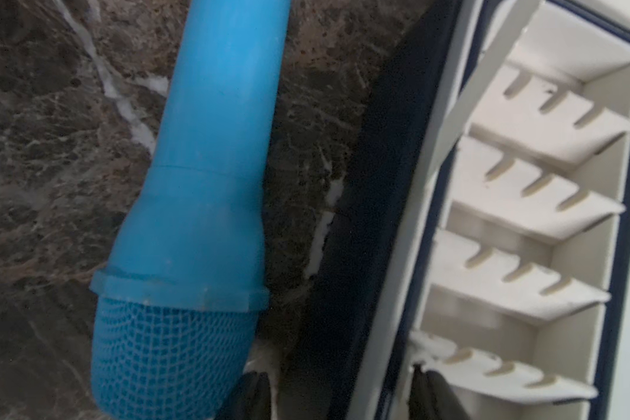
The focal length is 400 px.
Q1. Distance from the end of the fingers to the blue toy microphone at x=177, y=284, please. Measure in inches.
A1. around 1.9 in

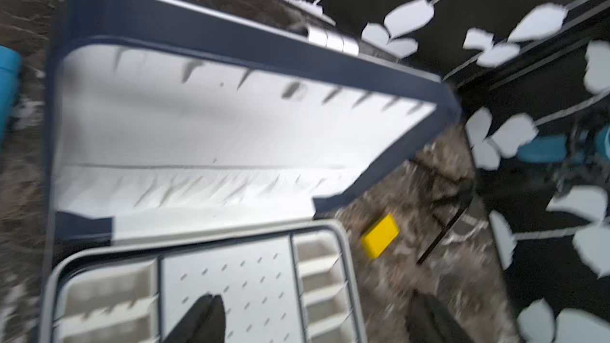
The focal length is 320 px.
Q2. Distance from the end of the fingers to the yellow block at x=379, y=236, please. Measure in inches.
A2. around 14.1 in

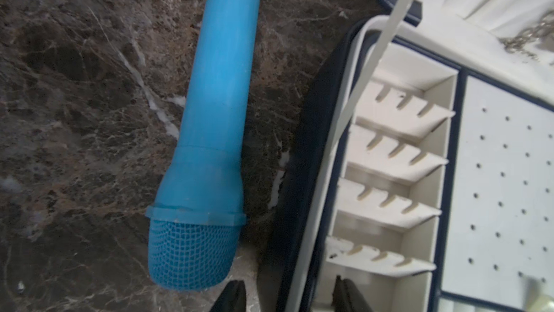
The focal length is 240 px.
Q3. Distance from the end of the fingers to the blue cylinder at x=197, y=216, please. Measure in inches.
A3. around 2.0 in

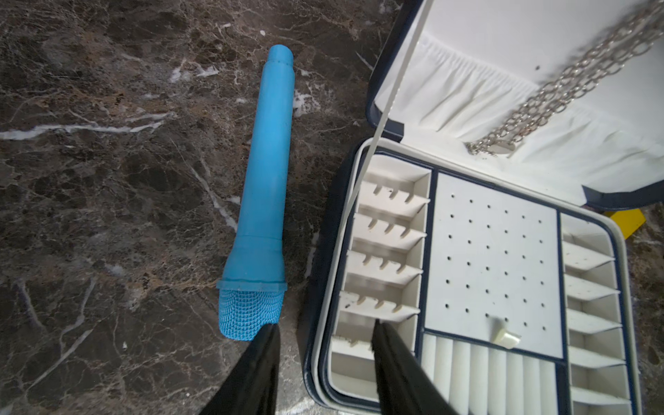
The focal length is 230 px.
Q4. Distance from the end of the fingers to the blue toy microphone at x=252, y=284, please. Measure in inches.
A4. around 2.9 in

